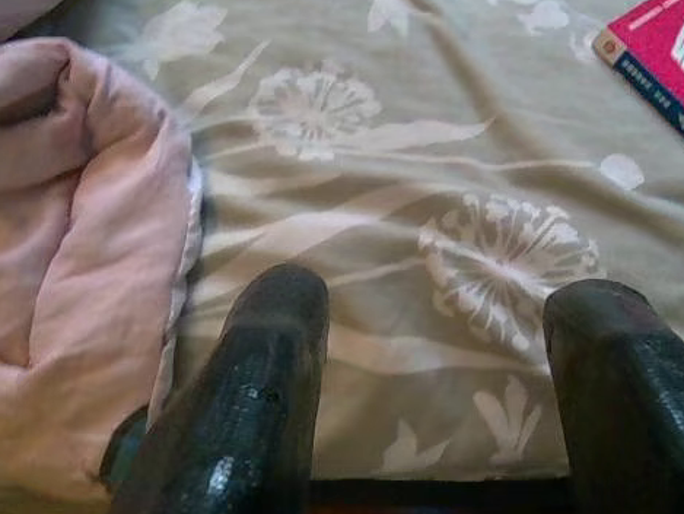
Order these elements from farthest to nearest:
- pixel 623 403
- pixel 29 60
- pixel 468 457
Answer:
pixel 468 457, pixel 29 60, pixel 623 403

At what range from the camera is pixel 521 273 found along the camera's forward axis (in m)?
0.244

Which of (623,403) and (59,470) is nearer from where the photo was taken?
(623,403)

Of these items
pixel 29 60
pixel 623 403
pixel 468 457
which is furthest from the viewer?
pixel 468 457

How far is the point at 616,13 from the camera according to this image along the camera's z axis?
0.299 m

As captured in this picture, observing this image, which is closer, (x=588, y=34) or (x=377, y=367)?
(x=377, y=367)

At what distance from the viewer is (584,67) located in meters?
0.284

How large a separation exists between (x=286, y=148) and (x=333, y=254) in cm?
5.5

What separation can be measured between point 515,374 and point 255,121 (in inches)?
6.24

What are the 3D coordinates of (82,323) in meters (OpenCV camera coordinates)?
(-0.093, 0.024, 0.219)

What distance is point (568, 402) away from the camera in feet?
0.305

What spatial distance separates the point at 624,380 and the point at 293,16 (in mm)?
267

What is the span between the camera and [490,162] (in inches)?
10.34

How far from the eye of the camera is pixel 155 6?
29.2 cm

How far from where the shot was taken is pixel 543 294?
0.241 m

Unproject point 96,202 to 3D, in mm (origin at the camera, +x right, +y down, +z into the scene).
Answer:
(-93, -21, 233)

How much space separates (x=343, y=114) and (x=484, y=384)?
13.6 cm

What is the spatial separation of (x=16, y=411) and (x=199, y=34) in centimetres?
18.1

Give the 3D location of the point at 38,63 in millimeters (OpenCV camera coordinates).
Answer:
(-109, -70, 223)

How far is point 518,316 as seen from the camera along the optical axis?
240 mm

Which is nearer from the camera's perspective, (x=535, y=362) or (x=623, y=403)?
(x=623, y=403)

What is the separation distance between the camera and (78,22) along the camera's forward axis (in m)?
0.281

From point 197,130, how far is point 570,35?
0.192m
